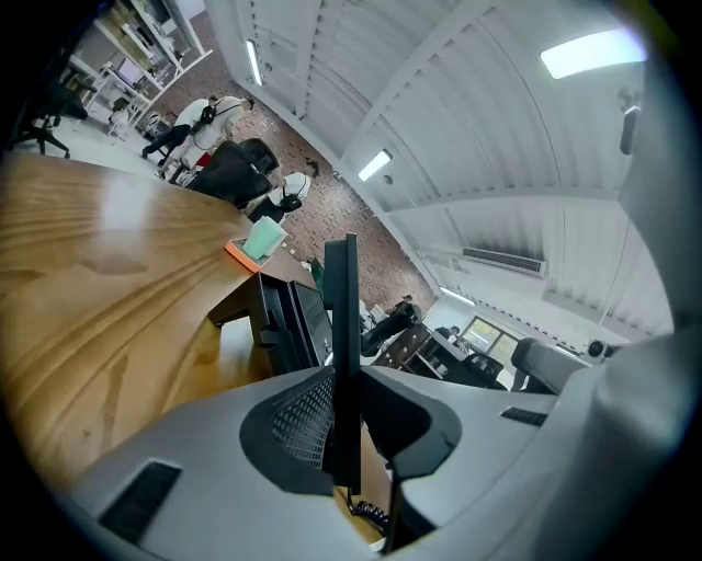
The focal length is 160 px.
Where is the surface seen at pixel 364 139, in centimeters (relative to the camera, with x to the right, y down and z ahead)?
(23.7, -241.6, 241.5)

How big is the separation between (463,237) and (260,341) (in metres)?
3.366

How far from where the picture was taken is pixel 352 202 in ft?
11.596

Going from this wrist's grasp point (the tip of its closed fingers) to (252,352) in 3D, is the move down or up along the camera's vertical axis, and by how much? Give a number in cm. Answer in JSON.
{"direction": "down", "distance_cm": 3.6}

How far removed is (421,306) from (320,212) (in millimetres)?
3913

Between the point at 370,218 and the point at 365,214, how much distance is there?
14.7cm

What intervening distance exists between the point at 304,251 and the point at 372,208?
1.851m

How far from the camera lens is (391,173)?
108.23 inches

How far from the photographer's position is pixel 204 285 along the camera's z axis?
179 millimetres

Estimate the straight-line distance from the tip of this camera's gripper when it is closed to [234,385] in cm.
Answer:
12.4

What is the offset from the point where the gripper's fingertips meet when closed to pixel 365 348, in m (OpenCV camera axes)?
(0.150, 0.738, 1.598)

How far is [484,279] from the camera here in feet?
9.469

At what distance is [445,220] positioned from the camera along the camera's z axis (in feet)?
8.530

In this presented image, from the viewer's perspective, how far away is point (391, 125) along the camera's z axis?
1.834 m

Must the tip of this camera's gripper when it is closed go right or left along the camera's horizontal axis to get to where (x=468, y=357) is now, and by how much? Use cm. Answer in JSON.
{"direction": "right", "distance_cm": 86.0}

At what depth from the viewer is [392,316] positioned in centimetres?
173.7

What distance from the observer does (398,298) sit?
4.491 meters

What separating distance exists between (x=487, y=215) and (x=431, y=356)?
2048 millimetres

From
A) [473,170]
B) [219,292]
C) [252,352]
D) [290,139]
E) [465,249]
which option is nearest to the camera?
[252,352]

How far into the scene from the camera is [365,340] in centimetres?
170.5

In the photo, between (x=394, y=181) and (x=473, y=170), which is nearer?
(x=473, y=170)

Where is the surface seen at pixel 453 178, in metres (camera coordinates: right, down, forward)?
(1.413, -1.366, 1.872)

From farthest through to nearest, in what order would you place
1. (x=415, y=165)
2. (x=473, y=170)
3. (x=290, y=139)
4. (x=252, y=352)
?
(x=290, y=139) → (x=415, y=165) → (x=473, y=170) → (x=252, y=352)

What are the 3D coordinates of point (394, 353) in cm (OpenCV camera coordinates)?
(47.8, 85.6, 170.5)

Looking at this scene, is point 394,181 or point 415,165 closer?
point 415,165

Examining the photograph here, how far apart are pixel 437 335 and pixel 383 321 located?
59.0 centimetres

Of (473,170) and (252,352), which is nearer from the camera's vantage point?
(252,352)
